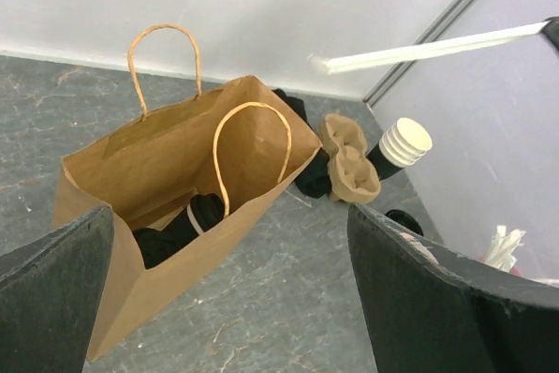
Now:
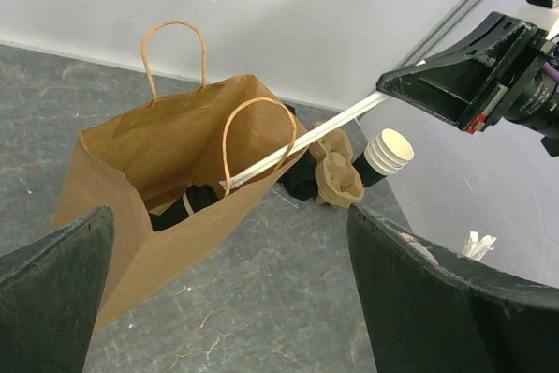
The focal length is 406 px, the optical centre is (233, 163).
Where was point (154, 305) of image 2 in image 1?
[164, 321]
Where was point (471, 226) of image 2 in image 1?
[498, 218]
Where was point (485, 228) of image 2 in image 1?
[514, 219]
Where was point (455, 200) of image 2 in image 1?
[478, 188]
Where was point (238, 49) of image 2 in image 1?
[240, 42]
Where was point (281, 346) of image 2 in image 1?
[299, 356]
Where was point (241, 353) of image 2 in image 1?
[257, 367]
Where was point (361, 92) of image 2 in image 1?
[373, 79]
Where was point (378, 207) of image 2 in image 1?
[395, 200]
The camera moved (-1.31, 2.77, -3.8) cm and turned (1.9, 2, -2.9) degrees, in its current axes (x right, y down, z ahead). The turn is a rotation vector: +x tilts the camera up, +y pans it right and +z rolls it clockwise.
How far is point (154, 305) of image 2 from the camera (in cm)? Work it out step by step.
Match in image 1: (164, 321)
Lens distortion: small
Without the rotation = (164, 321) rotated by (-1.9, -2, 2.9) degrees = (140, 334)
Disparity in y = 334 - 305 = 29 px
Pixels from centre = 334 - 163 = 171 px
Depth = (focal length · move down - pixels from centre · move ahead) / disparity = (406 · 2.77 - 171 · (-3.8)) / 29 = (1124.62 - (-649.8)) / 29 = 1774.42 / 29 = 61.2 cm
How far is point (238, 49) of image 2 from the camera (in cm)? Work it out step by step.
Match in image 1: (240, 42)
Lens distortion: small
Without the rotation = (240, 42) rotated by (-1.9, -2, 2.9) degrees = (232, 57)
Disparity in y = 57 - 49 = 8 px, too small to triangulate
Depth ≈ 95.2 cm
